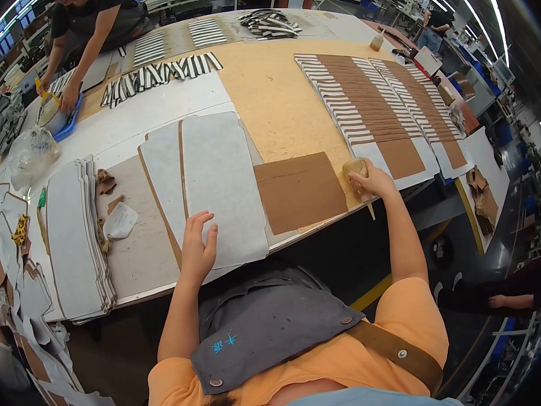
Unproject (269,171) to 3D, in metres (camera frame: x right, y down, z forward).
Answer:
(-0.001, -0.078, 0.520)

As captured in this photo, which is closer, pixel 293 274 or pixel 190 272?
pixel 190 272

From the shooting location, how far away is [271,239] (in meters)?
0.465

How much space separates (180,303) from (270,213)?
0.913 ft

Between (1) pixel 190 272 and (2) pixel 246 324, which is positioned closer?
(2) pixel 246 324

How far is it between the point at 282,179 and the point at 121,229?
42.7cm

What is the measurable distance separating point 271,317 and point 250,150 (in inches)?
15.89

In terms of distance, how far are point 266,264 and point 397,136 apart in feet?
2.044

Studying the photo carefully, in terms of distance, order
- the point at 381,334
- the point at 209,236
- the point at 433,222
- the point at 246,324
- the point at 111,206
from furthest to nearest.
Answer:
the point at 433,222
the point at 111,206
the point at 209,236
the point at 246,324
the point at 381,334

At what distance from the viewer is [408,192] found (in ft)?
4.499

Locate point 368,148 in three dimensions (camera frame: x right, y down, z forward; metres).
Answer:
(0.306, -0.166, 0.583)

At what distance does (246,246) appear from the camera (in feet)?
1.471

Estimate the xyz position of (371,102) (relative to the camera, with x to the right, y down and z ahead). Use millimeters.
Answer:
(385, -373, 655)

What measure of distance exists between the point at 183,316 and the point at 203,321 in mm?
154

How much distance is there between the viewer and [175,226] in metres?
0.445

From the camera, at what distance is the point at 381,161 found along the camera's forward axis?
57.3 cm

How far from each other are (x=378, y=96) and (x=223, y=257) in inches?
31.91

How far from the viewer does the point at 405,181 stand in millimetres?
562

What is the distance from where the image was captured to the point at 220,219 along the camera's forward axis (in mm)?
461

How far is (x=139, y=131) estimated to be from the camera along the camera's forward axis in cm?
51.1

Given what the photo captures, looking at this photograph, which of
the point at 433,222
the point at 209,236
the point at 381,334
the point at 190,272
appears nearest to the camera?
the point at 381,334

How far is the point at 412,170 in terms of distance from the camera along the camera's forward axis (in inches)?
22.97

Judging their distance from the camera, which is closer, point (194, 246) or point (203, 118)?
point (194, 246)
